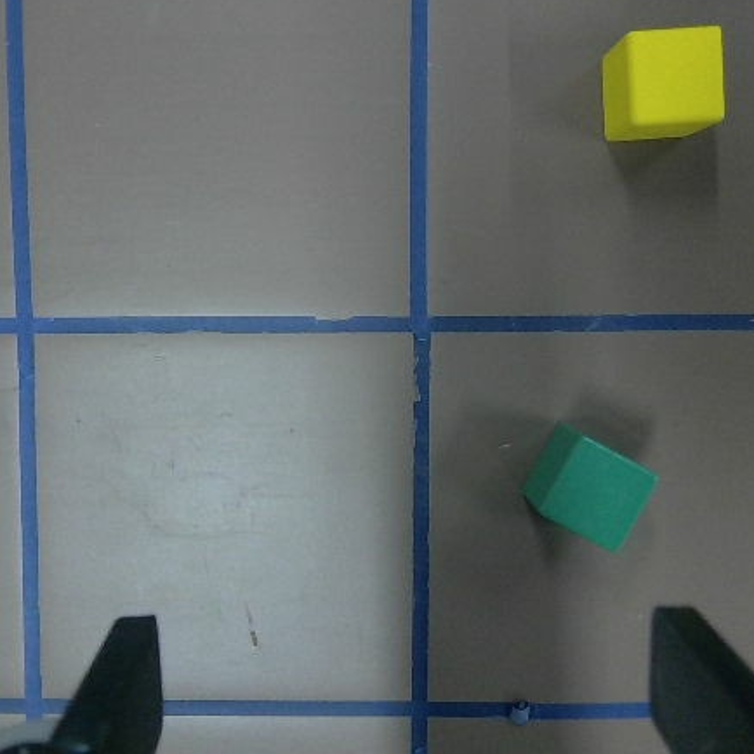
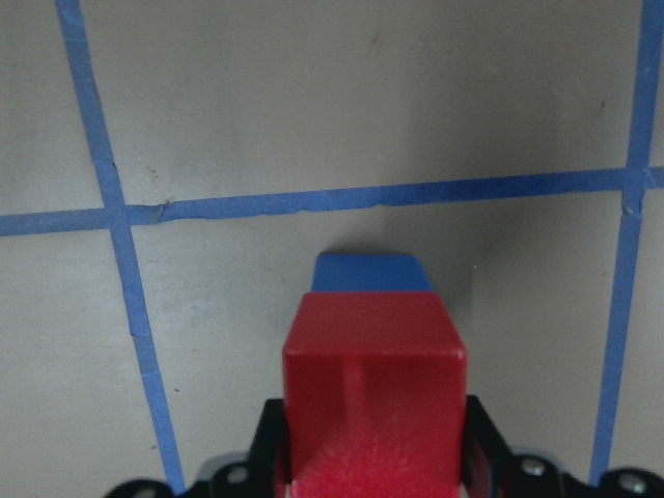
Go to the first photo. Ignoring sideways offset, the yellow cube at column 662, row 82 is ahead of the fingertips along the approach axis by 284mm.
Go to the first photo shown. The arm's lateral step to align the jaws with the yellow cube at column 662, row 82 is 157mm right.
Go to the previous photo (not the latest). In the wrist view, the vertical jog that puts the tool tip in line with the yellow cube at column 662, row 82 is 162mm up.
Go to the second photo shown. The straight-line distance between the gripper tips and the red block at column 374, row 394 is 26mm.
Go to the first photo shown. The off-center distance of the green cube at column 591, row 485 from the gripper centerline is 123mm right.
